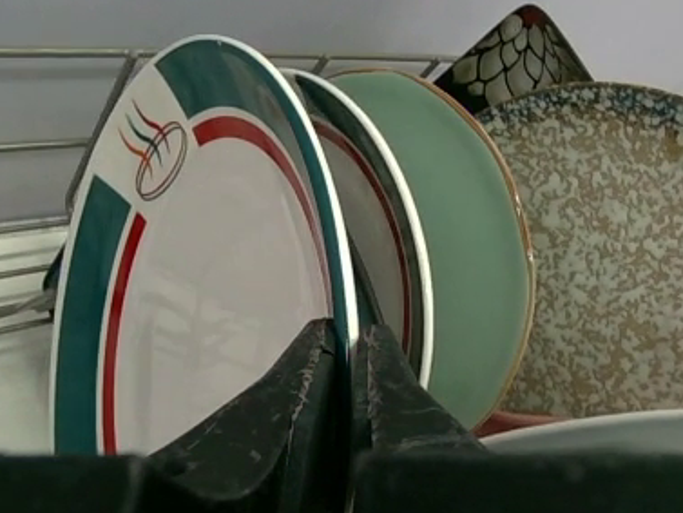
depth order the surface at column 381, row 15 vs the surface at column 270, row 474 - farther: surface at column 381, row 15
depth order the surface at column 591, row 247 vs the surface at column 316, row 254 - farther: surface at column 591, row 247
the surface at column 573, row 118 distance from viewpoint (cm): 33.8
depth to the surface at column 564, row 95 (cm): 33.4
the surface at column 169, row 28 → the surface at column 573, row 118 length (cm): 19.4
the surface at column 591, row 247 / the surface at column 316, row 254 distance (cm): 21.8
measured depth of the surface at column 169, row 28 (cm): 32.7
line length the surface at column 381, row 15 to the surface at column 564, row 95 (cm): 11.9
